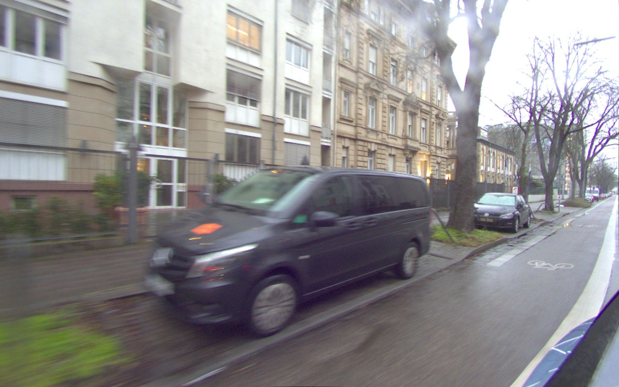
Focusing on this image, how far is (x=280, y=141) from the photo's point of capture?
17.7m

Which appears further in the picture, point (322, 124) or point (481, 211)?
point (322, 124)

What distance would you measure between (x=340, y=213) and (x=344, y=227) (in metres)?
0.38

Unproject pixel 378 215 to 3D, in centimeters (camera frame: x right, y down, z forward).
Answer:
(109, 37, 476)

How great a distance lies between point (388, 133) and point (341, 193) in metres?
22.4

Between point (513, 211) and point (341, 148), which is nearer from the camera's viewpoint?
point (513, 211)

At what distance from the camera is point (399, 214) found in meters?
5.20

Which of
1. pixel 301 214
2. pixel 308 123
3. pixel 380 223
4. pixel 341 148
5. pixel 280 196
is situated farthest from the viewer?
pixel 341 148

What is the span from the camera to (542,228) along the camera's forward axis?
43.8 feet

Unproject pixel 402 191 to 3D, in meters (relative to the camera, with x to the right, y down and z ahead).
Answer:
(1.62, 0.02, 5.36)

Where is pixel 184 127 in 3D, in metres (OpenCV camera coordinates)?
(-5.44, -2.69, 14.44)

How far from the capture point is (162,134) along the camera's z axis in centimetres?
1525

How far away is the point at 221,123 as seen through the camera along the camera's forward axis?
1507 centimetres

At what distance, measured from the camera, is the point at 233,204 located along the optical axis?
14.1 feet

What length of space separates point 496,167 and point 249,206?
5347cm

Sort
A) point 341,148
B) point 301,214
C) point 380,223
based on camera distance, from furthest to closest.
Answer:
point 341,148 → point 380,223 → point 301,214

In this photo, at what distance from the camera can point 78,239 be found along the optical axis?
6352mm

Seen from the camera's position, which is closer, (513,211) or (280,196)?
(280,196)

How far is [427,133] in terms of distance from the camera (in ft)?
102

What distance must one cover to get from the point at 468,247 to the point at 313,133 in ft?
42.7

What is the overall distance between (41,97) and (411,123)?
26050 millimetres

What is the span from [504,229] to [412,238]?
27.6 feet

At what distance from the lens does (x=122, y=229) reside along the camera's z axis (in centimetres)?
692
